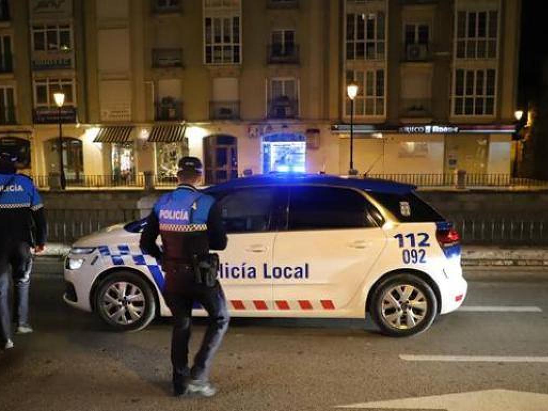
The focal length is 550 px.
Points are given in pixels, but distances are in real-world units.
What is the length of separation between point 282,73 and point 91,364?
30087 mm

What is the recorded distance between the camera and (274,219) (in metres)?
5.97

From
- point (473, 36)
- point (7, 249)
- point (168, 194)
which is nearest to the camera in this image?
point (168, 194)

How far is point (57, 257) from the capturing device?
413 inches

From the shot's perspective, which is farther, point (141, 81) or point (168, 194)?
point (141, 81)

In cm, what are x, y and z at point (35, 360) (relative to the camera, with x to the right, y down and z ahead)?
(-231, 151, 530)

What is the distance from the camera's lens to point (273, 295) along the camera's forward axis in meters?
5.96

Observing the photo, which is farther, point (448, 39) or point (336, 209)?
point (448, 39)

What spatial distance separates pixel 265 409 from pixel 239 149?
30.0 meters

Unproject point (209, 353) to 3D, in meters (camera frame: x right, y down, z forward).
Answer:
(-0.51, 1.17, 4.38)

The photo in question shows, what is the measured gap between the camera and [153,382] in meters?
4.79

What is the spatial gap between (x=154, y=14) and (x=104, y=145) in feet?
28.5

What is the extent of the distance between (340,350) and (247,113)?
1148 inches

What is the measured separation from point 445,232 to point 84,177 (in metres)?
31.4

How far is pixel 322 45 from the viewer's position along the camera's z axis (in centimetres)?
3339

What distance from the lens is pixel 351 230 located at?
19.5 feet

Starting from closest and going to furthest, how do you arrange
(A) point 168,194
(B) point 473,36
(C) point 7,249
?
(A) point 168,194, (C) point 7,249, (B) point 473,36

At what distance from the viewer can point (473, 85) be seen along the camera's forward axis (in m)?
33.3

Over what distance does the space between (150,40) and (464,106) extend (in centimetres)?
1941

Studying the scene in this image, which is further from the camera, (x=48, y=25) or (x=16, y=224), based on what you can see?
(x=48, y=25)

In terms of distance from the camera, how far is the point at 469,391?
465 cm

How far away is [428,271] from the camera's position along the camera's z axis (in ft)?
19.6

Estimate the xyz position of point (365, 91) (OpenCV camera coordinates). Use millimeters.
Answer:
(5448, -6845, 33420)
